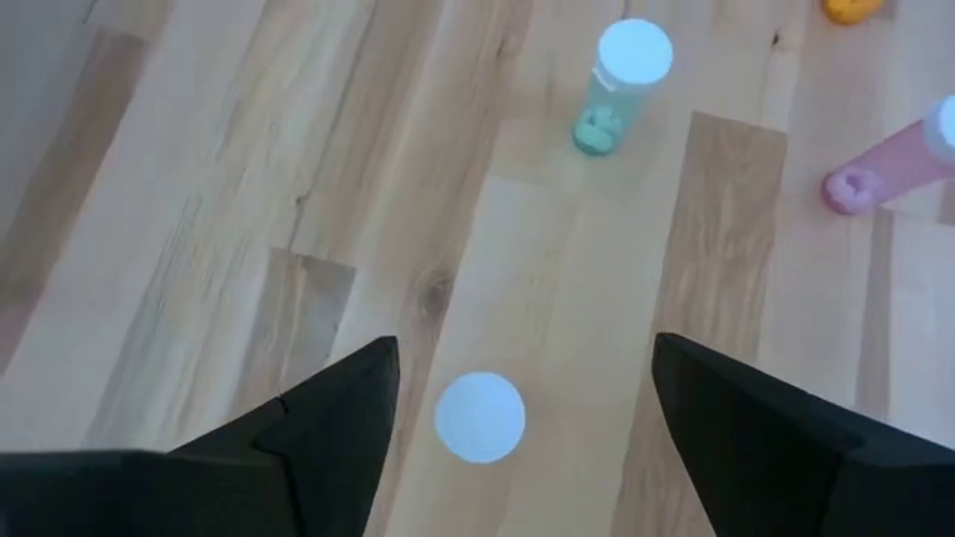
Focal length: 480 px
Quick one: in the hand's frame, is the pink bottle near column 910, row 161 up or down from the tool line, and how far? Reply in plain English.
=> Go 0.033 m up.
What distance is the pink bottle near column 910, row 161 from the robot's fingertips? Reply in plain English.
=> Around 0.177 m to the pink bottle near column 910, row 161.
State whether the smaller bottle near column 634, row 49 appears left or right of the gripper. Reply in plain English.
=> The smaller bottle near column 634, row 49? right.
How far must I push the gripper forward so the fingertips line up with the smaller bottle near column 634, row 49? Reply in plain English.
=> About 0.088 m along the axis.
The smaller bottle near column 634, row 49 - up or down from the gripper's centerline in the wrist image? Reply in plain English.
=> Move the hand up.
